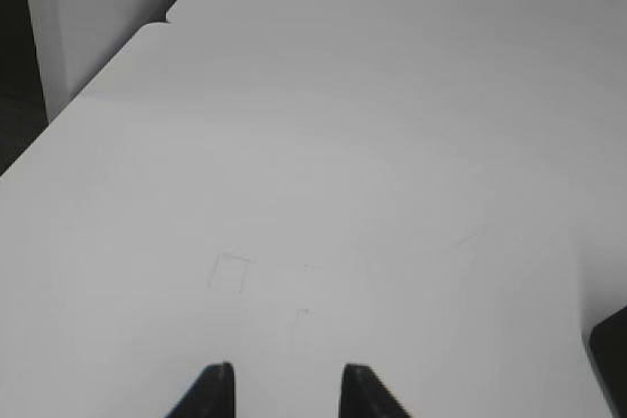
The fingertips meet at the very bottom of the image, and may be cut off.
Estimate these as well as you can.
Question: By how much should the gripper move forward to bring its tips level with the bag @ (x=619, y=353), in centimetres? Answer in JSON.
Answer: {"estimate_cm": 22.6}

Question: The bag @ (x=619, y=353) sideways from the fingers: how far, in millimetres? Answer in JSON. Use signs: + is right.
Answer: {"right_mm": 221}

